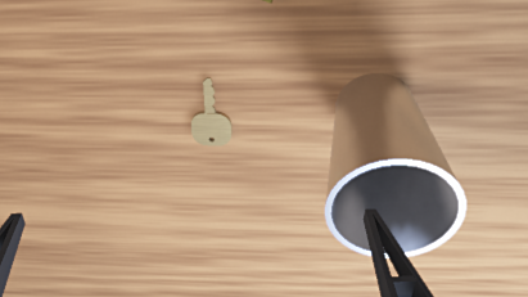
Left or right: which way must the jaws travel to line up with the cup?
Answer:
right
Does the spot at pixel (424, 183) lie on the left-hand or right-hand side of the gripper?
Answer:
right
How far forward is the cup, measured from the fingertips along where the gripper points? [cm] Number only.
Answer:
12.5
Would moving the gripper 28 centimetres in its pointing direction leave it still before the key?
Answer:
no
What is the remaining forward travel for the fingers to reach the spot at pixel (424, 183)? [cm] Number only.
Answer:
12.1
